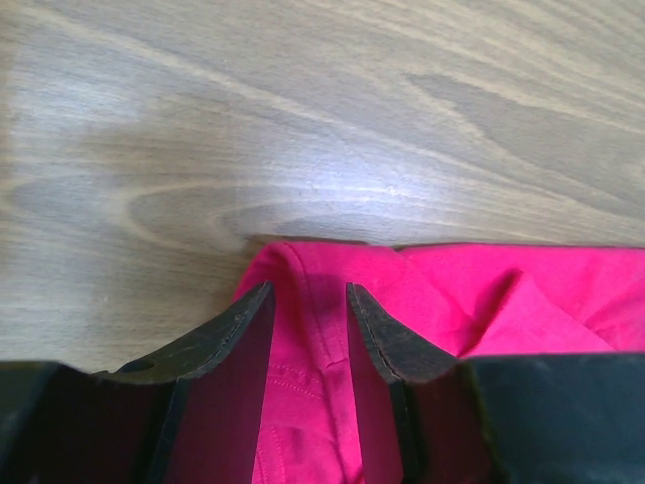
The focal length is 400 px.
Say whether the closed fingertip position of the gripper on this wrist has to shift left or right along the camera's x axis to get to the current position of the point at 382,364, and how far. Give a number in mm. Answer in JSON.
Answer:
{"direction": "right", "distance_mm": 17}

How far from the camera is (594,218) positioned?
0.239 metres

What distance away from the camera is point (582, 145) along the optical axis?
22.3 cm

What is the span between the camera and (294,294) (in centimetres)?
15.3

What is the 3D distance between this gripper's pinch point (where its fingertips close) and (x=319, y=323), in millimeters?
15

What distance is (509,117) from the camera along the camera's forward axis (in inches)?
7.82

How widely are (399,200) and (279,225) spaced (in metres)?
0.059

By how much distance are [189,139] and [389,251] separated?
9.1 centimetres

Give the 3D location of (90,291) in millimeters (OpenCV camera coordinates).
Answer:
(-85, 16, 142)

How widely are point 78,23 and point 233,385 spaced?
12.4 cm

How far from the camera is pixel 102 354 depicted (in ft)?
0.485

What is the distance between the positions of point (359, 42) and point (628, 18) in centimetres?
16.7

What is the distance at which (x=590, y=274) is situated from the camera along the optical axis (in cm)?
23.1

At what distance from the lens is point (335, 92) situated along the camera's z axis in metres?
0.162

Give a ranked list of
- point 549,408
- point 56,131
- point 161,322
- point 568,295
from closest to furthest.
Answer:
point 549,408 < point 56,131 < point 161,322 < point 568,295

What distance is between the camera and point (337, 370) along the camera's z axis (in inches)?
6.62

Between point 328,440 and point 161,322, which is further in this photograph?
point 328,440

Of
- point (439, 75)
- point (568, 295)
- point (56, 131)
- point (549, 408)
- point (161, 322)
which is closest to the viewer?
point (549, 408)

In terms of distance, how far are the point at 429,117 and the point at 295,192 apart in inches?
2.86

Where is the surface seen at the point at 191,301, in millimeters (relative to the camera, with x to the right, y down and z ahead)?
(-53, 22, 157)

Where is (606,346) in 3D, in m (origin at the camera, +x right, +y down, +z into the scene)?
(0.171, 0.060, 0.238)

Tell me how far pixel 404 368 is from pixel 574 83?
0.215m

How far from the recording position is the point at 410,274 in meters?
0.170

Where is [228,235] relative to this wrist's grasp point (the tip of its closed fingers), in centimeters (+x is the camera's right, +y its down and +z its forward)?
(-3.3, -2.1, 0.8)

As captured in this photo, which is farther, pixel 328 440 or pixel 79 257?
pixel 328 440

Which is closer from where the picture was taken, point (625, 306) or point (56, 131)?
point (56, 131)

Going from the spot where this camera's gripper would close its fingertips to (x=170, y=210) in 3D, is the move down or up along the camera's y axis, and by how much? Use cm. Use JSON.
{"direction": "up", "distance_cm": 3.0}
